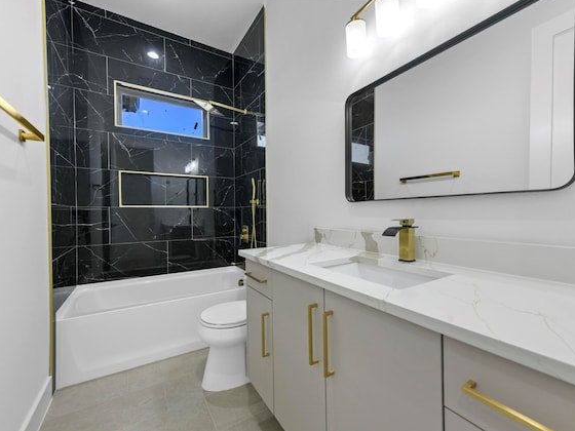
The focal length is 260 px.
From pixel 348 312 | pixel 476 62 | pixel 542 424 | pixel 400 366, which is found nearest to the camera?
pixel 542 424

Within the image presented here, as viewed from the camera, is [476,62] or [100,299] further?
[100,299]

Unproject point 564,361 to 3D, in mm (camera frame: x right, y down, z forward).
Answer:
(393, 208, 361)

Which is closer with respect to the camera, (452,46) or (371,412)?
(371,412)

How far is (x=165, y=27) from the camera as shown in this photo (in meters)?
2.71

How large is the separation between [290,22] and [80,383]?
9.63 feet

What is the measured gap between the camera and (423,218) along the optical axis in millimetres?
1114

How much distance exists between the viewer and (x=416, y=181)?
114cm

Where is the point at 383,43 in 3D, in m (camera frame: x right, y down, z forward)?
(0.47, -0.85, 1.26)

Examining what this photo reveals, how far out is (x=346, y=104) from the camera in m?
1.46

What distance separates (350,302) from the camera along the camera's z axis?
0.77m

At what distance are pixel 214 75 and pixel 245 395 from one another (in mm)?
3158

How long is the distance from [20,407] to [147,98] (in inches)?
102

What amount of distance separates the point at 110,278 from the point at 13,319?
1.48 metres

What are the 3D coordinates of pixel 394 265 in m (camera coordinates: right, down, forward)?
(0.44, 0.20, 1.06)

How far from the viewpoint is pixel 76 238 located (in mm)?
2413

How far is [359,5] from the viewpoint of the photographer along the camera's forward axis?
53.6 inches

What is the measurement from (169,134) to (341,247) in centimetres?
230

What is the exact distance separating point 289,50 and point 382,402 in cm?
221

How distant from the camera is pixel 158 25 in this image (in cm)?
268

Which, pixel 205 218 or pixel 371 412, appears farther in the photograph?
pixel 205 218

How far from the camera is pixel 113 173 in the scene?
255 centimetres

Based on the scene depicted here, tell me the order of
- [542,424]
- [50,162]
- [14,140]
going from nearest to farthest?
[542,424]
[14,140]
[50,162]
